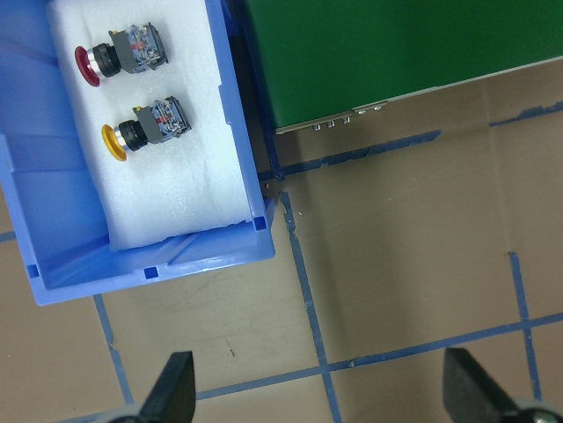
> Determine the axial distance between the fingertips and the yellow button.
24.9 centimeters
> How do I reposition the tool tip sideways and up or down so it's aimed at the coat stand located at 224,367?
This image doesn't seem to have a coat stand in it.
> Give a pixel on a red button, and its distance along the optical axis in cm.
119,55, 38.8 centimeters
